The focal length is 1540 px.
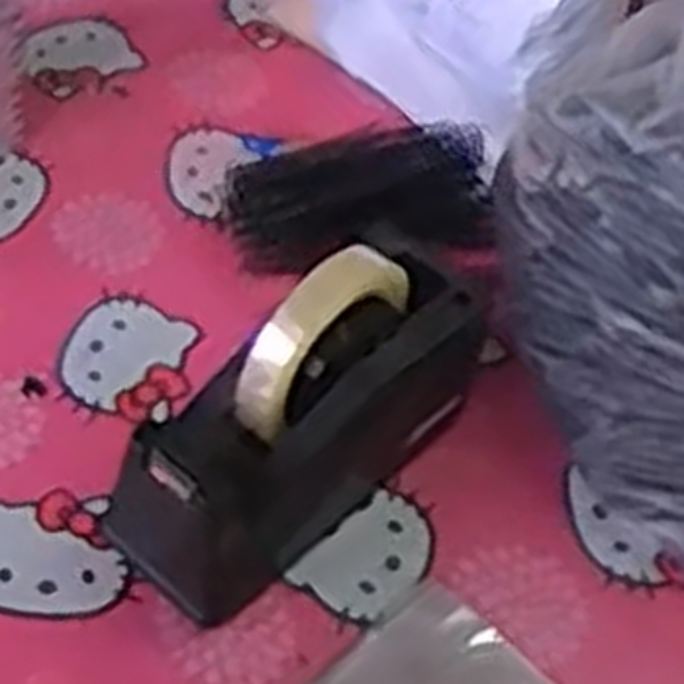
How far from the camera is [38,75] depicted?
3.321 feet

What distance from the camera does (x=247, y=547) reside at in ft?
2.475

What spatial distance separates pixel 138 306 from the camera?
2.907 ft

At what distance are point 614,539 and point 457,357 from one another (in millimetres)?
122

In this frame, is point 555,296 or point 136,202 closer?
point 555,296

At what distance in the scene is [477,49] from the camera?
100.4 centimetres

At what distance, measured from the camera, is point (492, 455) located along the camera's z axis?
85.4 cm

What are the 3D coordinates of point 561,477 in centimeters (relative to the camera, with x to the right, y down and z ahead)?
(11.6, 7.1, 84.9)

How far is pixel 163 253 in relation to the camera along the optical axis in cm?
91.3

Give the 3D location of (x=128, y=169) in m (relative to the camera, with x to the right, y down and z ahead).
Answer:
(-0.135, -0.109, 0.964)

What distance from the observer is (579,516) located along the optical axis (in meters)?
0.830

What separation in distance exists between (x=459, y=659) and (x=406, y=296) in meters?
0.176

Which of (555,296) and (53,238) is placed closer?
(555,296)

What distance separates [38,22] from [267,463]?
1.509 ft

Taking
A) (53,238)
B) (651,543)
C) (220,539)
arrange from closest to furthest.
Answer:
(220,539) < (651,543) < (53,238)

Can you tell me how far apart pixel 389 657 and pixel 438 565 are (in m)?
0.061

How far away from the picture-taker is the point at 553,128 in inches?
32.64

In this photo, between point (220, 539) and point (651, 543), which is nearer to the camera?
point (220, 539)

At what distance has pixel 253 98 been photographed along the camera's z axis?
3.386 feet

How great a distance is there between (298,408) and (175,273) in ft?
0.620

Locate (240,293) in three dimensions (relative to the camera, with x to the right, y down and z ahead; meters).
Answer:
(-0.060, -0.029, 0.903)

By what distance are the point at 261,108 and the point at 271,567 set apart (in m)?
0.378

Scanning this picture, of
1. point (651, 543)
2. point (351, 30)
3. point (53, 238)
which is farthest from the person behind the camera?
point (351, 30)
